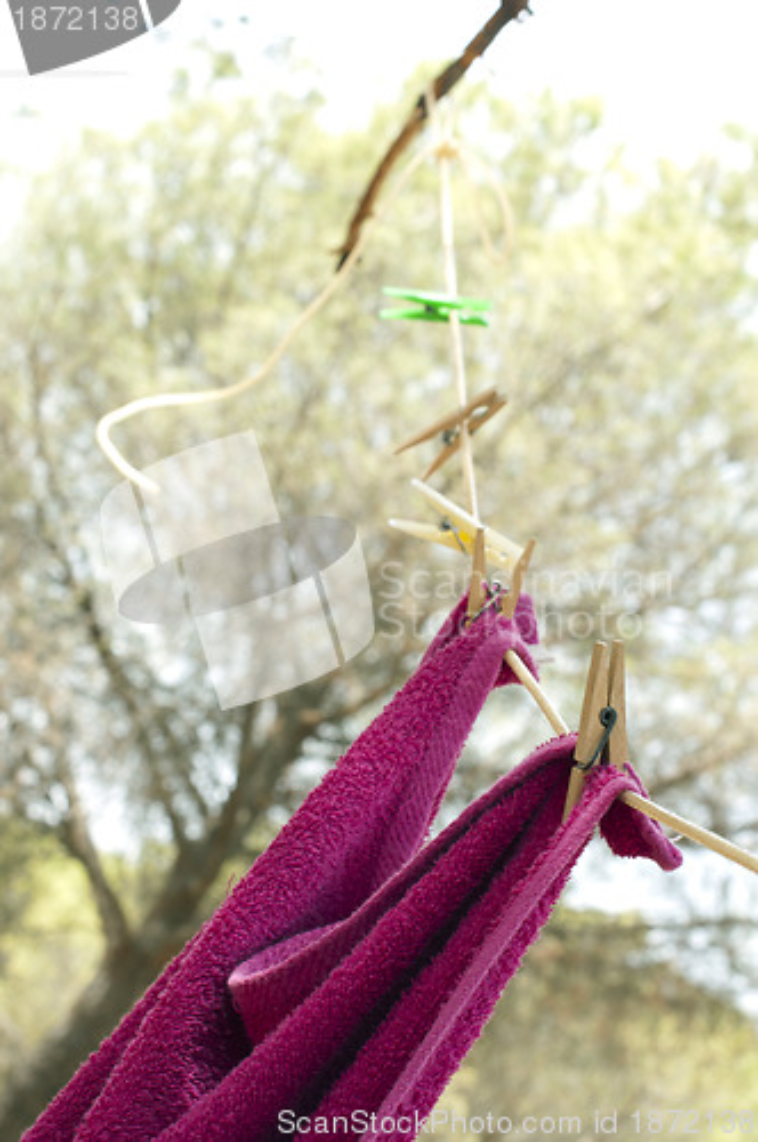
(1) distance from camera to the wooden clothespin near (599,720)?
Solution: 75.6 centimeters or so.
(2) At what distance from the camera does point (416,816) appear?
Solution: Close to 85.9 centimeters.
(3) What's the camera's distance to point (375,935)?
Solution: Estimated at 76.0 centimeters.
